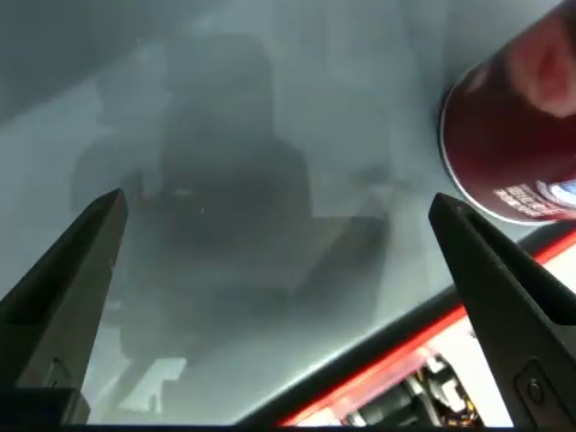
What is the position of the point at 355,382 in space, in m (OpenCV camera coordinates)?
(0.025, 0.062, 0.147)

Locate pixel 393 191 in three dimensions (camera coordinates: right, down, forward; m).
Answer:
(0.042, -0.010, 0.160)

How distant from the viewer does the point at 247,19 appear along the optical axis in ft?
0.532

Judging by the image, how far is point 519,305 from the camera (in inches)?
3.59

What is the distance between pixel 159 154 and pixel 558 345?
13.5 centimetres

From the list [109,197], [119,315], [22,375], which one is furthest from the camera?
[119,315]

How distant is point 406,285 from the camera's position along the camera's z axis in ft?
0.510

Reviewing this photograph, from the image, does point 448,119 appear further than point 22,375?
Yes

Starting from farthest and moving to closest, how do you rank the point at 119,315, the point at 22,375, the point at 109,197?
the point at 119,315 → the point at 109,197 → the point at 22,375

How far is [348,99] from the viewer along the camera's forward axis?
0.163 m

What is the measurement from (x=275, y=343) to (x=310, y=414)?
28 millimetres

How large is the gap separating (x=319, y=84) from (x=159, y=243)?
3.57 inches

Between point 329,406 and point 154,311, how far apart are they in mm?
74

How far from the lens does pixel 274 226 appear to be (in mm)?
154

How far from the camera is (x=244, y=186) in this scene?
0.155 m

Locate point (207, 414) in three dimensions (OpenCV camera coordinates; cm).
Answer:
(-3.0, 7.3, 14.1)

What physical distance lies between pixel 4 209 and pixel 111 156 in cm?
4.6

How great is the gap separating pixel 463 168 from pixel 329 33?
0.077 meters

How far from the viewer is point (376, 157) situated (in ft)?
0.529

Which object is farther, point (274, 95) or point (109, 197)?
point (274, 95)

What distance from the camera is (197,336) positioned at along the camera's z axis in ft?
0.476

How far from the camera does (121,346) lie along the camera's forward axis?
142 millimetres

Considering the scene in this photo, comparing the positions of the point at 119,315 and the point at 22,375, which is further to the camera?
the point at 119,315
